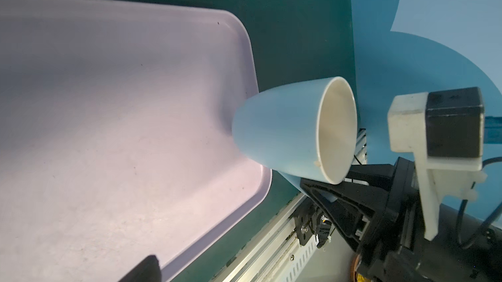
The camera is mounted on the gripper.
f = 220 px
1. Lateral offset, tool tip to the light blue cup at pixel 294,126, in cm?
1.9 cm to the right
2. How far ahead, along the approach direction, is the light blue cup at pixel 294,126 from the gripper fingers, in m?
0.090 m
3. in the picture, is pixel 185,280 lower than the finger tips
yes
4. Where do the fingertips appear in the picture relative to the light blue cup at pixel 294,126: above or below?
below
